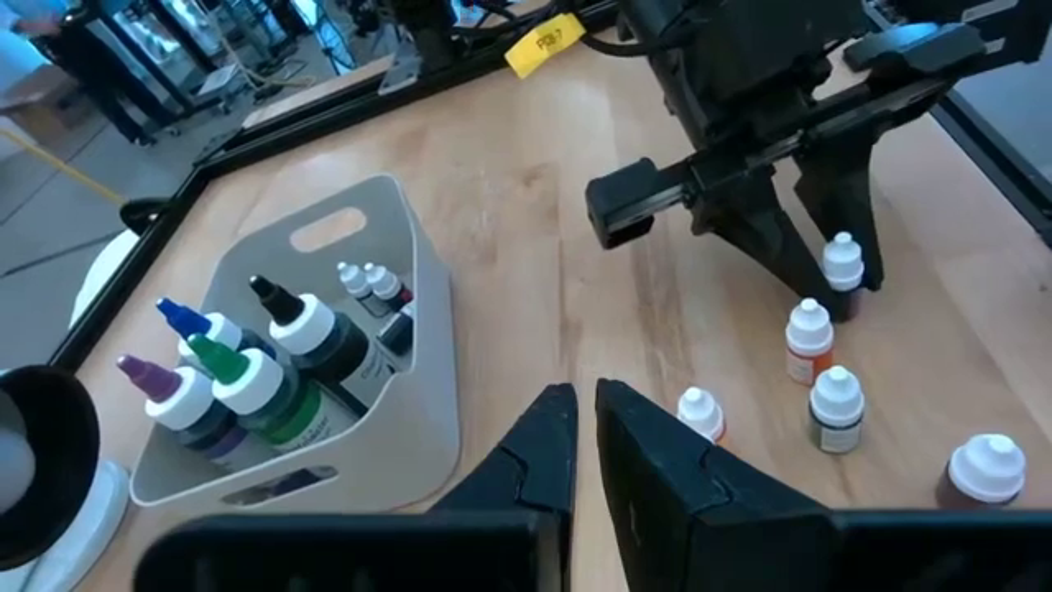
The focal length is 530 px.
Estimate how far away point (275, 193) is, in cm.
60.6
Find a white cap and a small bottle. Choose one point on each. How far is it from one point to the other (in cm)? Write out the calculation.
White cap: pixel (699, 411), depth ~ 20.8 cm
Small bottle: pixel (809, 329), depth ~ 21.5 cm
Gap across the image ~ 5.7 cm
Depth gap = 21.5 - 20.8 = 0.7 cm
Straight-line distance = sqrt(gap across the image**2 + depth gap**2) = sqrt(5.7**2 + 0.7**2) = 5.7 cm
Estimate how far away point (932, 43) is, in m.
0.229
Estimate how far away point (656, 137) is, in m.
0.404
